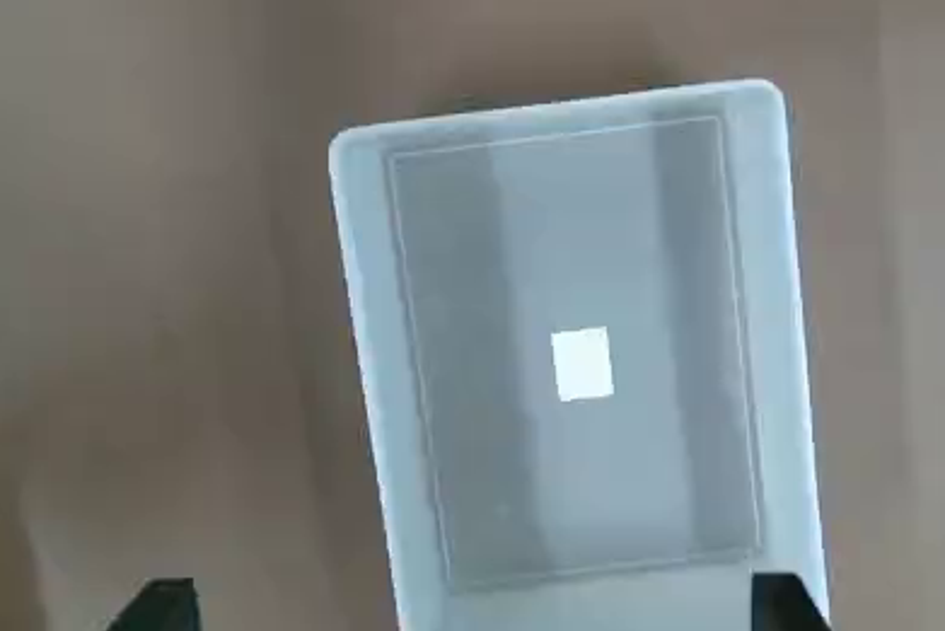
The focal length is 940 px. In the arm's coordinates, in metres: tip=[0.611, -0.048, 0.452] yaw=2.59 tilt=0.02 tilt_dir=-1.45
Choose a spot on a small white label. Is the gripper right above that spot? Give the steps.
Small white label: pixel (583, 363)
Where the gripper would land: (533, 269)
Offset right in the image ≈ 0.031 m
Offset up in the image ≈ -0.062 m
Image right, in the arm's axes = (cos(yaw), sin(yaw)) = (cos(2.59), sin(2.59)) = (-0.852, 0.524)
Image up, in the arm's axes = (-sin(yaw), cos(yaw)) = (-0.524, -0.852)
Move = offset right * image right + offset up * image up = 0.031 * (-0.852, 0.524) + (-0.062) * (-0.524, -0.852) = (0.006, 0.069) m
New position = tip + move = (0.611, -0.048) + (0.006, 0.069) = (0.617, 0.021) m
Length of the move = sqrt(0.006^2 + 0.069^2) = 0.069 m
Lined up (within 0.02 m)? 0.069 >= 0.02, so no
